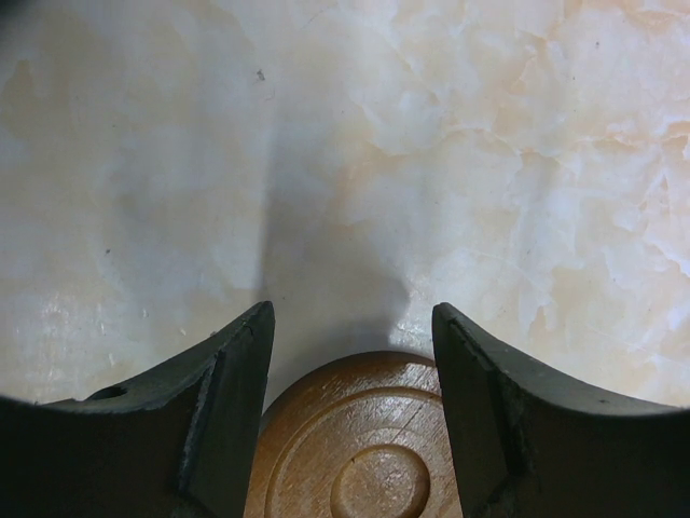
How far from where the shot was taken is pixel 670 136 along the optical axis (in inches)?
7.19

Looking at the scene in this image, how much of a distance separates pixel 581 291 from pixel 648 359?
0.05m

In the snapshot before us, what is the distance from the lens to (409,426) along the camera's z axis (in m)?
0.16

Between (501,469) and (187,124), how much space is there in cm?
13.2

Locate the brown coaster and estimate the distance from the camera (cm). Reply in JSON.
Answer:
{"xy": [367, 442], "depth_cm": 15.8}

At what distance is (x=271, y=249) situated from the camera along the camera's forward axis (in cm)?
15.0

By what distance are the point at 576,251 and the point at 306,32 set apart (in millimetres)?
139

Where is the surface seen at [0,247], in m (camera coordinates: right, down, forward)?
(-0.110, -0.004, 0.131)

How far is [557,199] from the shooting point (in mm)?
173

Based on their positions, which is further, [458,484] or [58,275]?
[58,275]

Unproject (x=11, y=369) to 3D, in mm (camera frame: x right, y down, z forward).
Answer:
(-110, 36, 135)

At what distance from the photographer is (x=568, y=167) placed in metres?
0.17

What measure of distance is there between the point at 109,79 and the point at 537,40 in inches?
6.12

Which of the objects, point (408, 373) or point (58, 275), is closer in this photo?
point (58, 275)

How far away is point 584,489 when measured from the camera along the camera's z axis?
5.6cm

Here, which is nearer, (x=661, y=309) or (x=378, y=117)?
(x=378, y=117)

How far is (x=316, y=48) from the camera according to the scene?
14.5 centimetres

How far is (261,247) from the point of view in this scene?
0.489 ft
